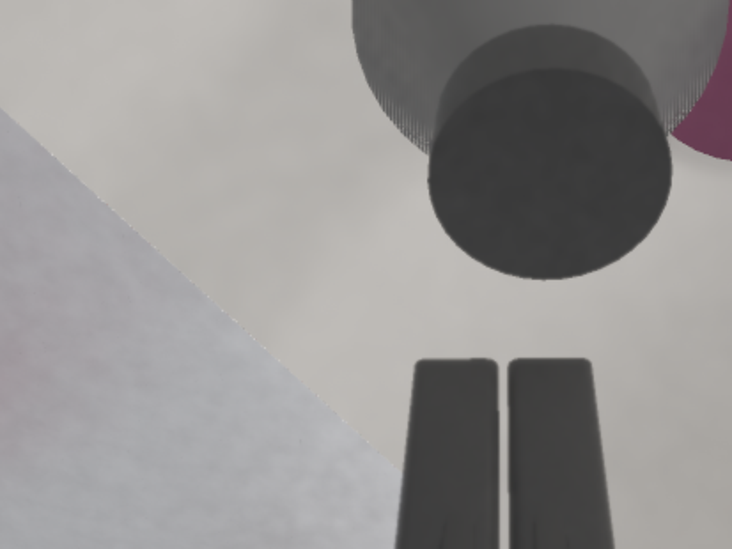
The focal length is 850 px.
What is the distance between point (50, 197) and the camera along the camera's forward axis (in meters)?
1.484

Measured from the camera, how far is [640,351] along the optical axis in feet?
1.084

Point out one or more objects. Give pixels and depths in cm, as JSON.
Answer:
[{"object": "bottle", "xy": [541, 98], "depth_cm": 9.6}]

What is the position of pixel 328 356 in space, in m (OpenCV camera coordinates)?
(-0.014, 0.034, 0.354)

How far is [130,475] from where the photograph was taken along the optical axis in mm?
1919

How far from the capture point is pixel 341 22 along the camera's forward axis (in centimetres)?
26.6

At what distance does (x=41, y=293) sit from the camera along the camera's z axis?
1619 millimetres

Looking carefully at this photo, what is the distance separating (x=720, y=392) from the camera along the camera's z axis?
338 millimetres

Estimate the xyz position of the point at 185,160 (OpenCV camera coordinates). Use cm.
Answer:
(-6.1, -3.9, 30.5)

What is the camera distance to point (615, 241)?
4.16 inches

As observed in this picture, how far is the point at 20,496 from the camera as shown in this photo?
2.010 m
